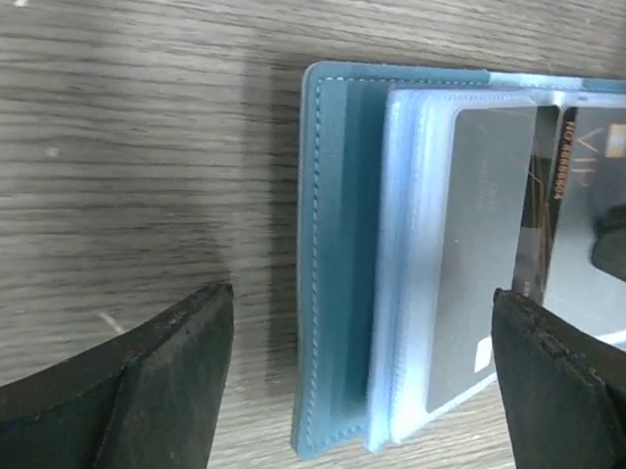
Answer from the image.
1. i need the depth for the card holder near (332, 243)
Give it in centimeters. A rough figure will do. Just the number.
14
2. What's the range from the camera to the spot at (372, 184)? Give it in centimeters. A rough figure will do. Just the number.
14
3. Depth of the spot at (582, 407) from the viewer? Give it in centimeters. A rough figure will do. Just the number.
8
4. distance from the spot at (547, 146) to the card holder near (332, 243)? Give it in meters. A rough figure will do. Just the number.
0.08
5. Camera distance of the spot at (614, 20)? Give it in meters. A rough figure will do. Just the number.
0.18
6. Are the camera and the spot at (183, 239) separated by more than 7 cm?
yes
